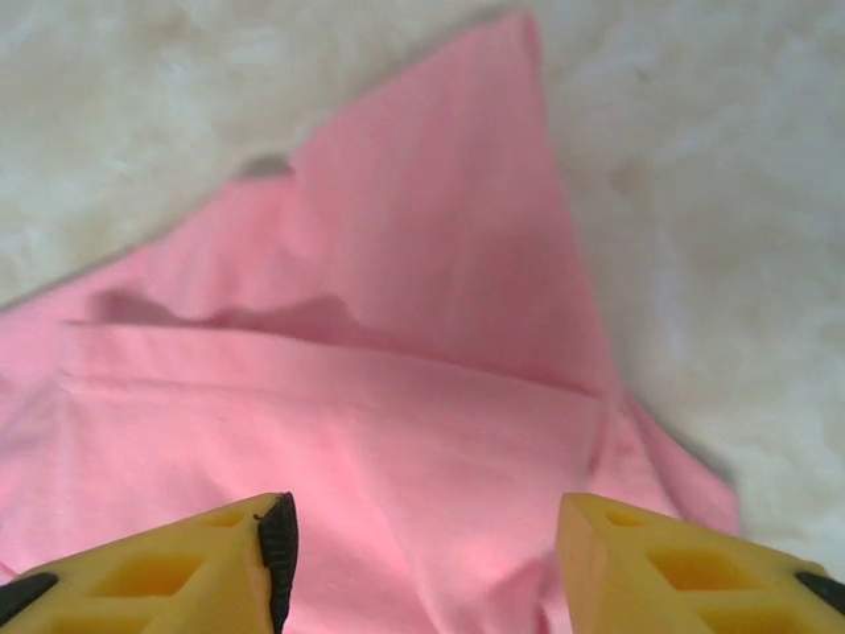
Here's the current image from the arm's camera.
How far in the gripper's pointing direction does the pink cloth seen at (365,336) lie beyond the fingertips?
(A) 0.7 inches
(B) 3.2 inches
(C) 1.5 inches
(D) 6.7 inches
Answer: B
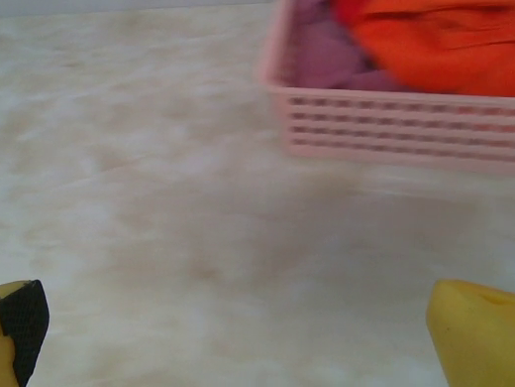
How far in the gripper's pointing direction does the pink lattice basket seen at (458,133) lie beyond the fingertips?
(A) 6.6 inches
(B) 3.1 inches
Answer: A
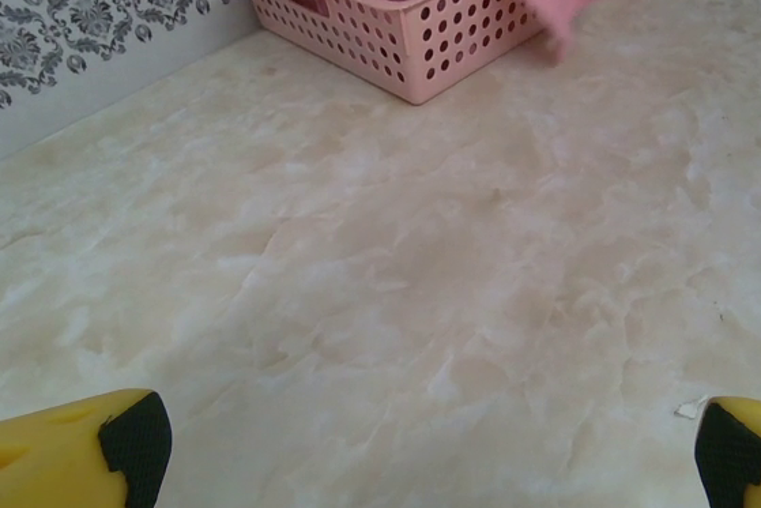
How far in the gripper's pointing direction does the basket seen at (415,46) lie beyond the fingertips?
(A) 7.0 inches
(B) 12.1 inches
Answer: B
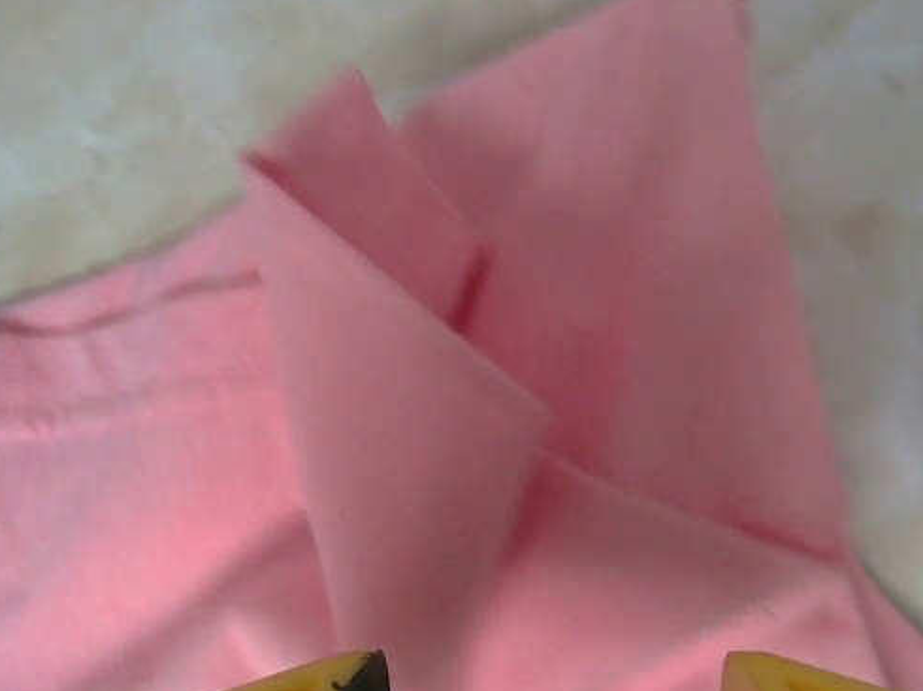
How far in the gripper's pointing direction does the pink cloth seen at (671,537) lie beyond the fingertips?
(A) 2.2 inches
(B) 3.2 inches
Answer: A
